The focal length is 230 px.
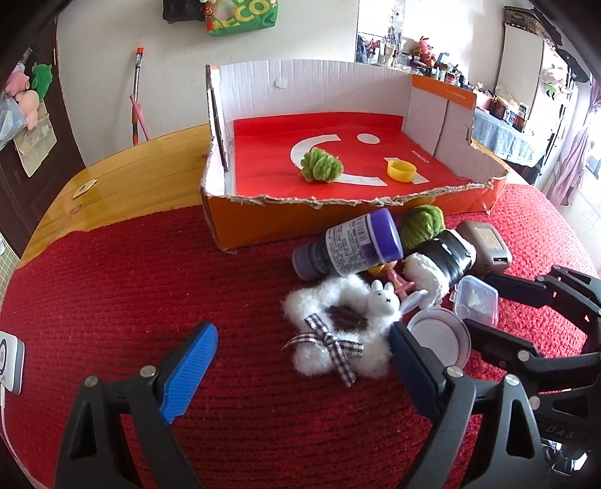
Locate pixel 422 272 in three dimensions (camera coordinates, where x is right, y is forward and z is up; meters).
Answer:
(0.068, 0.117, -0.007)

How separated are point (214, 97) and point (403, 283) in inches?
8.36

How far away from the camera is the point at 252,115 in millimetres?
252

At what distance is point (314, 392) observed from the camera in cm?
9.7

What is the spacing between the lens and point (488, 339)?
8.8 centimetres

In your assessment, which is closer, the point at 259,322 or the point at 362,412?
the point at 362,412

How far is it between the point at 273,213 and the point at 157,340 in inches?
3.93

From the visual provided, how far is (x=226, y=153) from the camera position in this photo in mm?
217

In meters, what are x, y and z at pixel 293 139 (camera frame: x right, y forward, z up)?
(-0.008, 0.263, 0.153)

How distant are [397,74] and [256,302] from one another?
35.1 cm

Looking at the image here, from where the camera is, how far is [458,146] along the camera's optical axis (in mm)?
208

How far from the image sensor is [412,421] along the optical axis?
0.275ft

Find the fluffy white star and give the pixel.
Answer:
[338,331]

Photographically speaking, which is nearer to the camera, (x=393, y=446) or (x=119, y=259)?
(x=393, y=446)

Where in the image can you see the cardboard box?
[336, 219]

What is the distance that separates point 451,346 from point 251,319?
11.2 centimetres

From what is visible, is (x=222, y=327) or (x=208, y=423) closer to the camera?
(x=208, y=423)

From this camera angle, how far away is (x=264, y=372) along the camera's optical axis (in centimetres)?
10.2

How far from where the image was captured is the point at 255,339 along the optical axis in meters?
0.113
